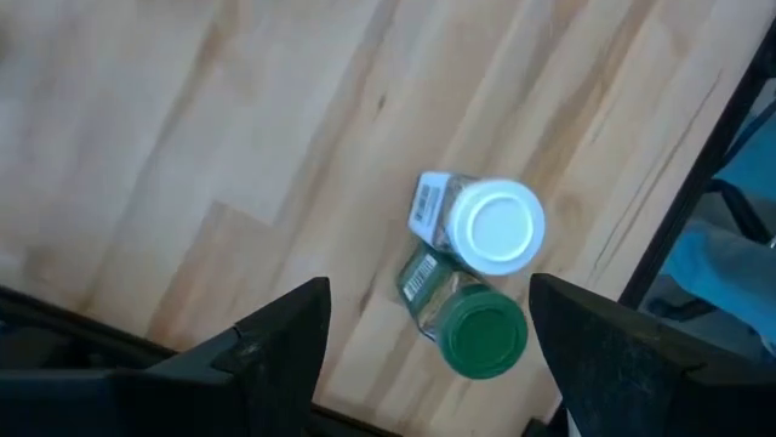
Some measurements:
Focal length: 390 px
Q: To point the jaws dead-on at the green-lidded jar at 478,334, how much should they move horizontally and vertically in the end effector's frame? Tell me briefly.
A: 32 millimetres right and 61 millimetres down, then it's aligned.
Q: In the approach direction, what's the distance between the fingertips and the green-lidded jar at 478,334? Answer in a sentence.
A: I'd say 63 millimetres.
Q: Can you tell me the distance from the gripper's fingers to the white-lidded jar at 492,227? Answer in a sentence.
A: Distance is 85 millimetres.
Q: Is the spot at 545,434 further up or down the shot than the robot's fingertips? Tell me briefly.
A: In the shot, the spot at 545,434 appears further down.
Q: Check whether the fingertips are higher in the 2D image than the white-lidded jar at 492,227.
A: No.
